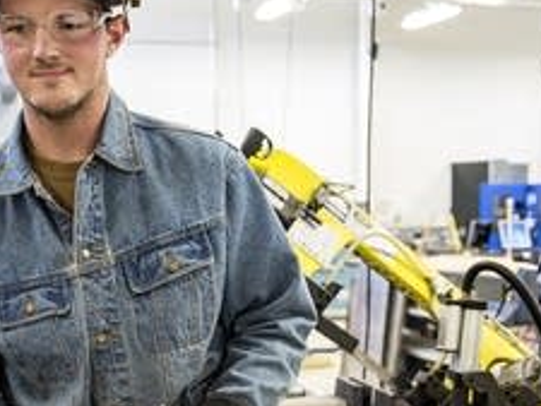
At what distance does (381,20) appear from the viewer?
9717 mm

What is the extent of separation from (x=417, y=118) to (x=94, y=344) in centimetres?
911

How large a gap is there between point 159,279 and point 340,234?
953 mm

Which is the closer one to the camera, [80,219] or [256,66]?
[80,219]

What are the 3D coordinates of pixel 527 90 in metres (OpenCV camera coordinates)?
(2.96, -1.30, 10.55)

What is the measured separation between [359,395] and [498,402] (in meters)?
0.36

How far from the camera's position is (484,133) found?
10335mm

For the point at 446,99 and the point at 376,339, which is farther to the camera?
the point at 446,99

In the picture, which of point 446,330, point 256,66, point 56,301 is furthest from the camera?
point 256,66

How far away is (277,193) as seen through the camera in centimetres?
209

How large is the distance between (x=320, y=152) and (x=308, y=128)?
11.3 inches

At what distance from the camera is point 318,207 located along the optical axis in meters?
2.09

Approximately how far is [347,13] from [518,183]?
2.55m

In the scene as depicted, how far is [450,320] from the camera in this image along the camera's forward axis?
190cm

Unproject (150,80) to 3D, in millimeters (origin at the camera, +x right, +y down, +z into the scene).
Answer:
(-1200, -1212, 8734)

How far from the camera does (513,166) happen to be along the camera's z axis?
9.45 meters

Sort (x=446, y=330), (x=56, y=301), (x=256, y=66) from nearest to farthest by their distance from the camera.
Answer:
(x=56, y=301)
(x=446, y=330)
(x=256, y=66)

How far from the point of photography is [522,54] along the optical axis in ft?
34.6

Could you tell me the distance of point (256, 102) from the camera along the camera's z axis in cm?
918

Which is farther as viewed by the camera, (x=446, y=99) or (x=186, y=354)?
(x=446, y=99)

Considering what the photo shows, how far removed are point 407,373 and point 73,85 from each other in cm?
123

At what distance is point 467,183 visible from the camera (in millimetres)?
9644

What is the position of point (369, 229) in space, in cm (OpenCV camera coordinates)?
(23, 6, 208)
